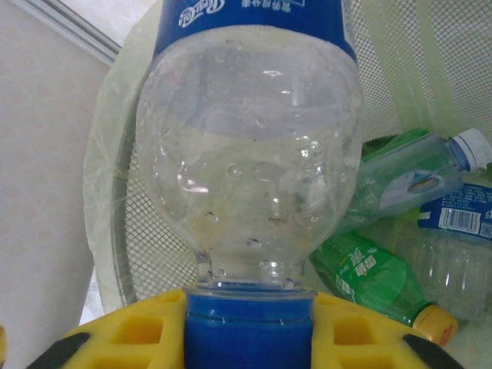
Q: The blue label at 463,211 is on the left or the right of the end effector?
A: right
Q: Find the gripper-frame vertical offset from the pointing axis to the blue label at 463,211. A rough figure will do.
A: 6 cm down
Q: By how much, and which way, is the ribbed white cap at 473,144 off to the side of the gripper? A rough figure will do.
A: 19 cm to the right
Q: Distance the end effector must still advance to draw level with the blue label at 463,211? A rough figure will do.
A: roughly 16 cm
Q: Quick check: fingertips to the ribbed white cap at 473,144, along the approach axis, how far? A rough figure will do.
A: roughly 17 cm
